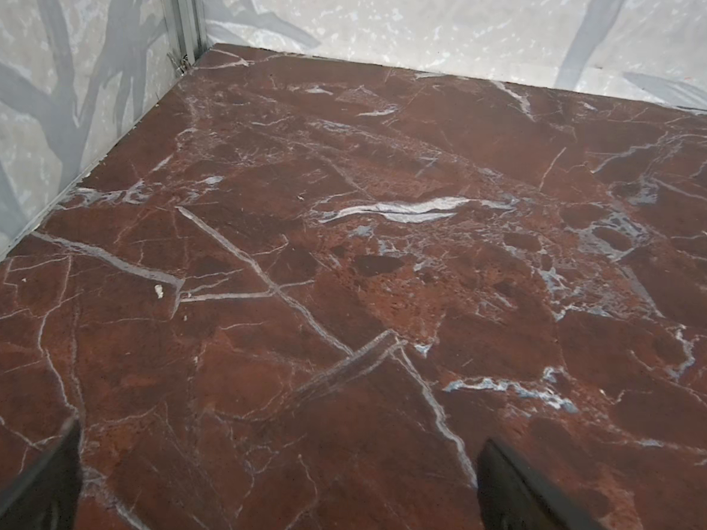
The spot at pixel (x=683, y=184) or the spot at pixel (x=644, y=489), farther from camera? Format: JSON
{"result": "spot at pixel (x=683, y=184)"}
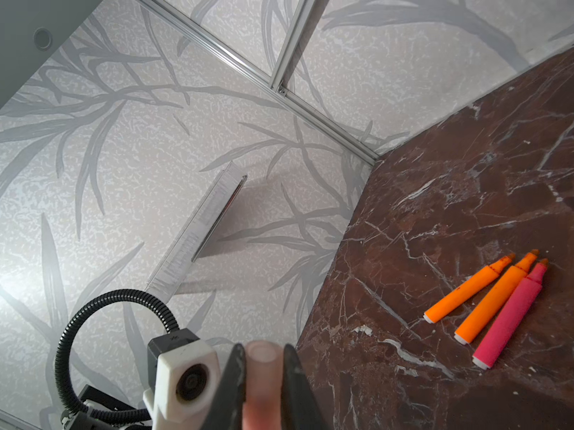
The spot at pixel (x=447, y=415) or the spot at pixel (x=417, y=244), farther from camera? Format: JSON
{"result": "spot at pixel (x=417, y=244)"}
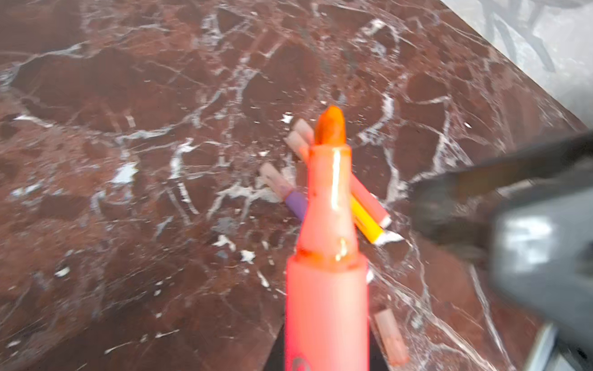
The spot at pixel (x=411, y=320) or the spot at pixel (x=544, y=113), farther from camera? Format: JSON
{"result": "spot at pixel (x=544, y=113)"}
